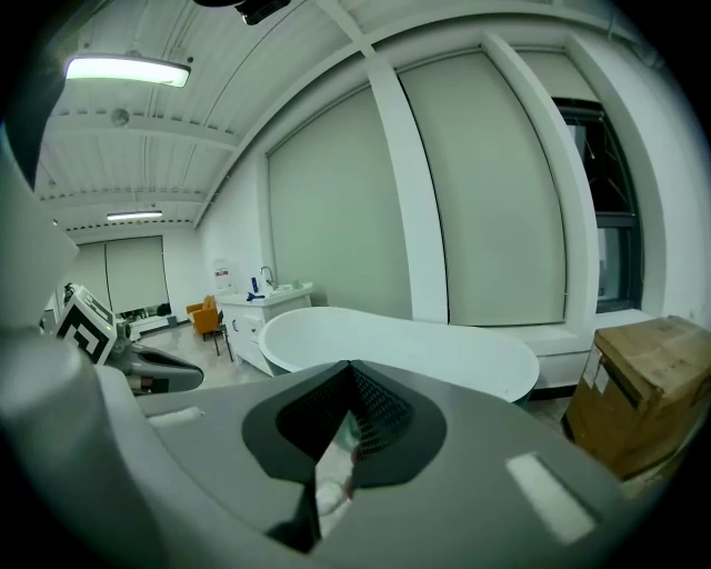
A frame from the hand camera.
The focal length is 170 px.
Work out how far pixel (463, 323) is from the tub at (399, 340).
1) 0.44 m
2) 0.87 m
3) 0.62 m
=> 1
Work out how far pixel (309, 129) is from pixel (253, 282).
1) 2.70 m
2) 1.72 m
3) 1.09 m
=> 2
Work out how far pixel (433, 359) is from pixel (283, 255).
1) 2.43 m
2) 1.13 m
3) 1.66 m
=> 3
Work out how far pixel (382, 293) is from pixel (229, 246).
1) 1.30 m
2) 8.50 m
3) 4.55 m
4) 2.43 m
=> 4
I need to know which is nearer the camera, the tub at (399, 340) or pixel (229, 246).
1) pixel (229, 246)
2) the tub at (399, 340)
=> 2
